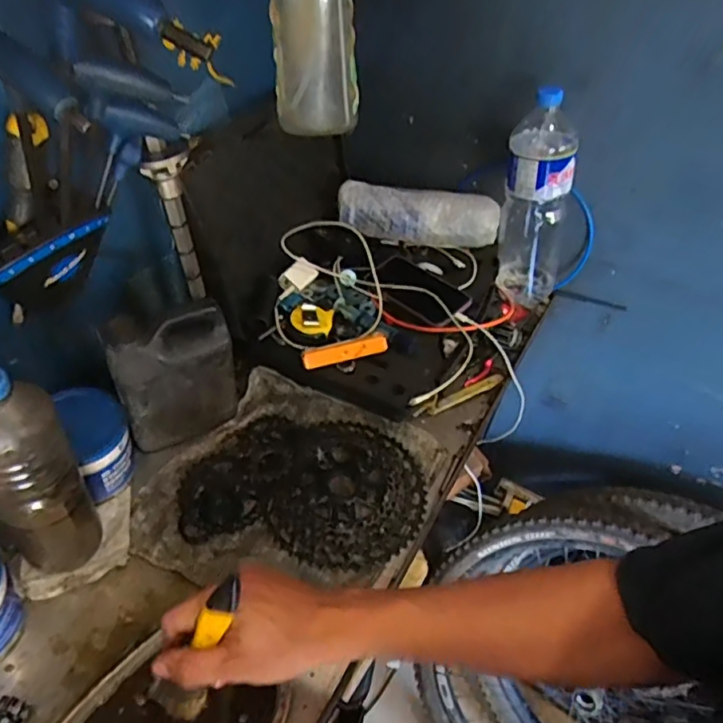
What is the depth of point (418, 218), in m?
0.89
